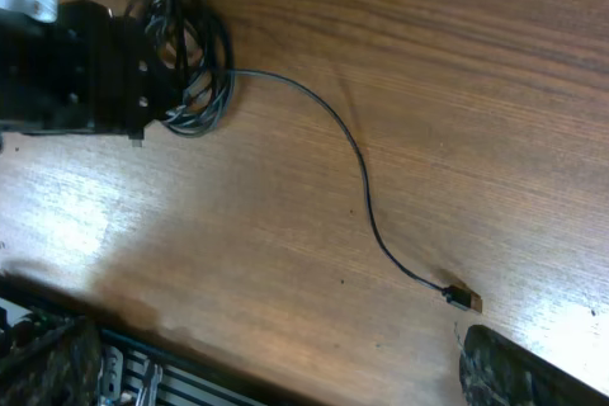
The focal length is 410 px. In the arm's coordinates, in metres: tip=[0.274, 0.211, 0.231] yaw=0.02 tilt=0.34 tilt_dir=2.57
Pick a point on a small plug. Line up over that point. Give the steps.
Small plug: pixel (461, 296)
Spot straight below the gripper: (375, 167)
Error right in the image ≈ 0.072 m
Error up in the image ≈ -0.097 m
Image right, in the arm's axes = (cos(yaw), sin(yaw)) = (cos(0.02), sin(0.02)) = (1.000, 0.020)
Image up, in the arm's axes = (-sin(yaw), cos(yaw)) = (-0.020, 1.000)
Move = error right × image right + error up × image up = 0.072 × (1.000, 0.020) + (-0.097) × (-0.020, 1.000) = (0.074, -0.096) m
Target = tip + move = (0.274, 0.211) + (0.074, -0.096) = (0.348, 0.115) m
Length of the move = √(0.074² + (-0.096)²) = 0.121 m
Lined up to begin with (within 0.02 m)? 0.121 ≥ 0.02, so no
